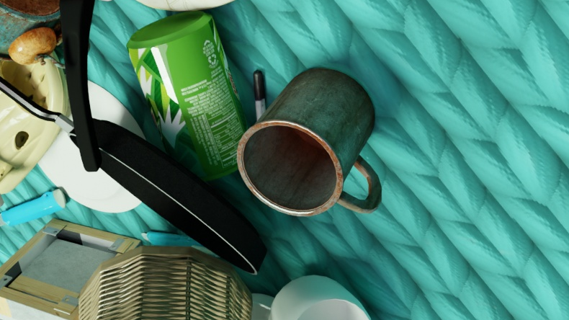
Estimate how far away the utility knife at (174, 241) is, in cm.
77.4
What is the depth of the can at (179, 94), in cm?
61.9
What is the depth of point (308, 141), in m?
0.514
